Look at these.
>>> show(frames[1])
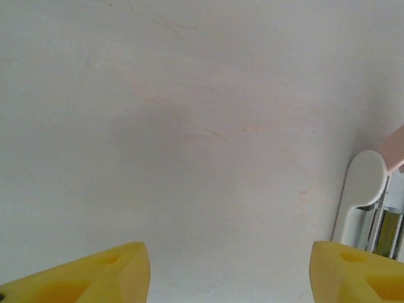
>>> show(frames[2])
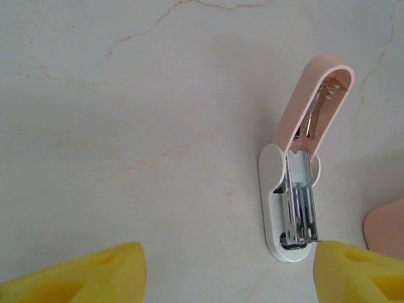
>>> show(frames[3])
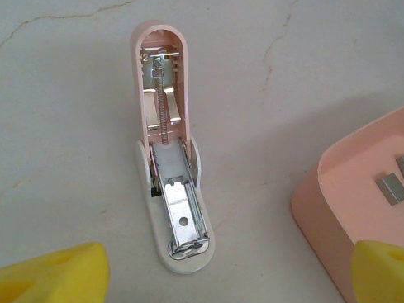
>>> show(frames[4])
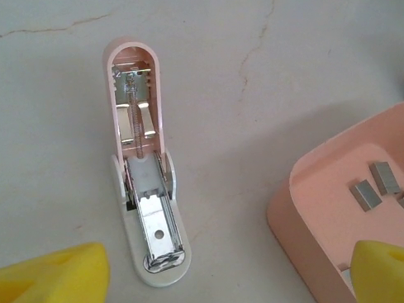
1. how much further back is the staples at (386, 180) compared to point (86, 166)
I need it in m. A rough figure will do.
0.03 metres
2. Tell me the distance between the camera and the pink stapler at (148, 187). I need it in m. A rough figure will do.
0.16 metres
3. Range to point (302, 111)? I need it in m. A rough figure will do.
0.23 metres
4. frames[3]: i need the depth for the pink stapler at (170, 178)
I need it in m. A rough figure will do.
0.15 metres
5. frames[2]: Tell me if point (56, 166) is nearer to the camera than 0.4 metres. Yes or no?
yes
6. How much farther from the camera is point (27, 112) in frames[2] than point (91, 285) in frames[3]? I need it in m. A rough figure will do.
0.07 metres
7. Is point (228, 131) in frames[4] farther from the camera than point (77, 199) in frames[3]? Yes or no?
yes
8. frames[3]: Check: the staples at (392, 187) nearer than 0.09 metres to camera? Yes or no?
no
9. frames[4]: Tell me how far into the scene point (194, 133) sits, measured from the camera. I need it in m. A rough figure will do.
0.20 metres
